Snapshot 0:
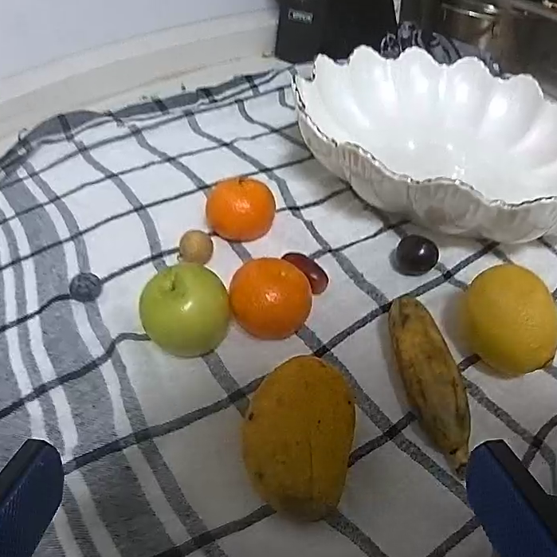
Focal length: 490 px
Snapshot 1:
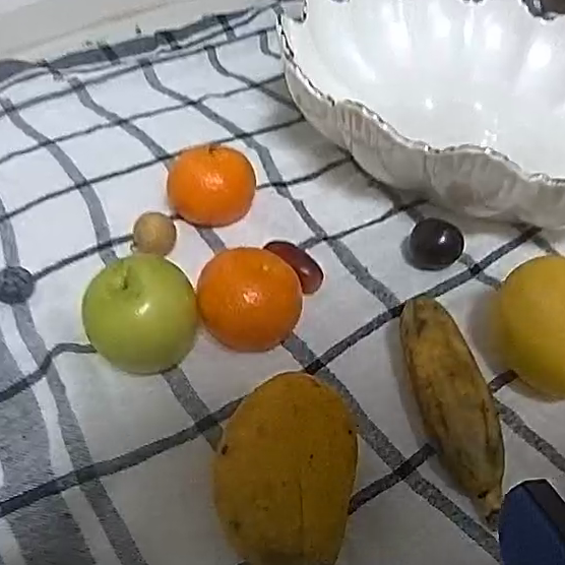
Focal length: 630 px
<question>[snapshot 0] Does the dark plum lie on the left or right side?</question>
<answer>right</answer>
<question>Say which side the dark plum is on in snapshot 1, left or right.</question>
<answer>right</answer>
